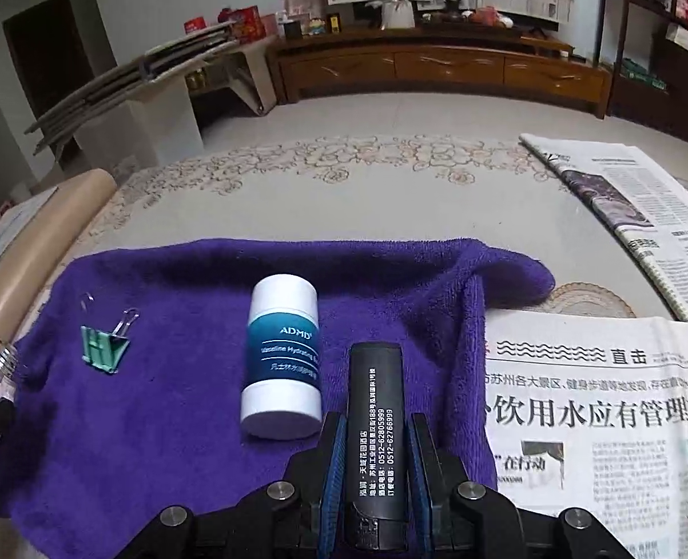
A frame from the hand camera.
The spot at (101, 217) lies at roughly 39.4 centimetres from the camera.
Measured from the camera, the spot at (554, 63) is 133.4 centimetres away.
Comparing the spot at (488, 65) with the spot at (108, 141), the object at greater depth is the spot at (488, 65).
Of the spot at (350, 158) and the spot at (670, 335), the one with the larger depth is the spot at (350, 158).
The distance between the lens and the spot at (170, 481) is 14.4 centimetres.
